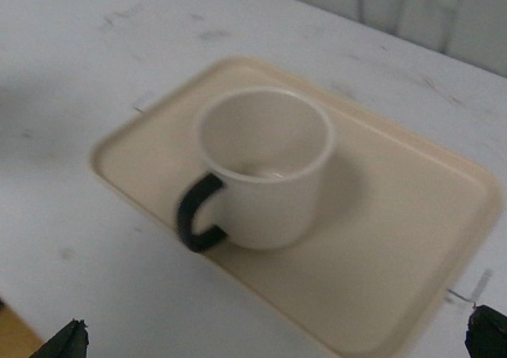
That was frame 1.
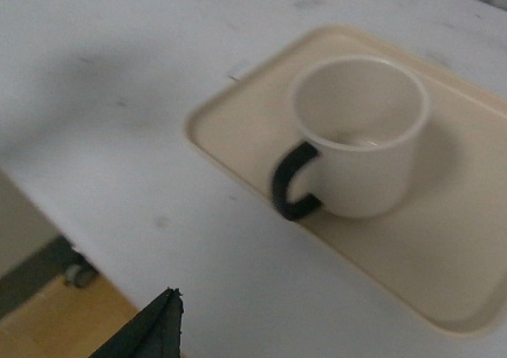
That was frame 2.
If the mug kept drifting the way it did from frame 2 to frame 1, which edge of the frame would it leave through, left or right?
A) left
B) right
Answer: A
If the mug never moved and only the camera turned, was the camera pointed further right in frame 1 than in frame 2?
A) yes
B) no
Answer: A
